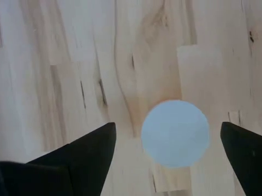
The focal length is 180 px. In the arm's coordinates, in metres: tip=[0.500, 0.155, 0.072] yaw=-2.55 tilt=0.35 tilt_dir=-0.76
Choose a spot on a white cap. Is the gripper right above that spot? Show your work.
White cap: pixel (174, 133)
Going straight down, the gripper lands at: (170, 129)
Gap right in the image ≈ 0.003 m
Gap up in the image ≈ -0.003 m
Image right, in the arm's axes = (cos(yaw), sin(yaw)) = (cos(-2.55), sin(-2.55)) = (-0.830, -0.558)
Image up, in the arm's axes = (-sin(yaw), cos(yaw)) = (0.558, -0.830)
Move = gap right × image right + gap up × image up = 0.003 × (-0.830, -0.558) + (-0.003) × (0.558, -0.830) = (-0.004, 0.001) m
Target = tip + move = (0.500, 0.155) + (-0.004, 0.001) = (0.496, 0.156) m
Length of the move = √((-0.004)² + 0.001²) = 0.004 m
Lined up (within 0.02 m)? 0.004 < 0.02, so yes
